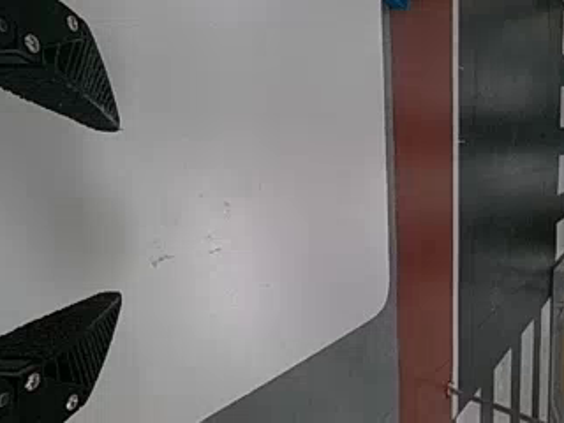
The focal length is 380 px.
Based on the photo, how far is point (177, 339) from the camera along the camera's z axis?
28.7 centimetres

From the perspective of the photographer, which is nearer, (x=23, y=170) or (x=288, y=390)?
(x=23, y=170)

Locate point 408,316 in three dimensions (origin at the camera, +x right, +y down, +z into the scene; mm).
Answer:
(770, 645, 2386)

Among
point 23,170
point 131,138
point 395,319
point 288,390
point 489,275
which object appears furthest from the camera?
point 489,275

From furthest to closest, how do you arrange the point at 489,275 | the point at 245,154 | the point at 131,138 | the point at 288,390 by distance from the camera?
the point at 489,275, the point at 288,390, the point at 245,154, the point at 131,138

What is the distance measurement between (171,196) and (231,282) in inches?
3.65

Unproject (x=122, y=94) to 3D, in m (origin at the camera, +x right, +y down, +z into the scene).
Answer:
(-0.106, -0.078, 0.248)

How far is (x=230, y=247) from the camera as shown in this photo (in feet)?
1.05

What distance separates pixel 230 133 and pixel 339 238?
184 millimetres

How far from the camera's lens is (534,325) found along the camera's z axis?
482.5 cm

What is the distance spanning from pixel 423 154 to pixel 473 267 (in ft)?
4.16

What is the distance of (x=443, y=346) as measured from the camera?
279.2cm

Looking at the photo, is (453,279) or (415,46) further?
(453,279)

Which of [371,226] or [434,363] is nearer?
[371,226]

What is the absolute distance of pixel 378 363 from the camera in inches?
85.38

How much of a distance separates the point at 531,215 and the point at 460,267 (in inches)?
84.67

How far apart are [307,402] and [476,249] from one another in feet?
6.96

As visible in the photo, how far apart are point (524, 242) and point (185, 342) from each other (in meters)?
4.85

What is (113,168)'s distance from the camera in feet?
0.81

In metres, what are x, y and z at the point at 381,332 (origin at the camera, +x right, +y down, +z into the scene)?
(0.558, 0.681, 2.184)

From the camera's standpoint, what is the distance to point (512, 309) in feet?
13.26

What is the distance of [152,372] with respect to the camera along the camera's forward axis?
0.897 feet

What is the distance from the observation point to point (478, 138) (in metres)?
3.12
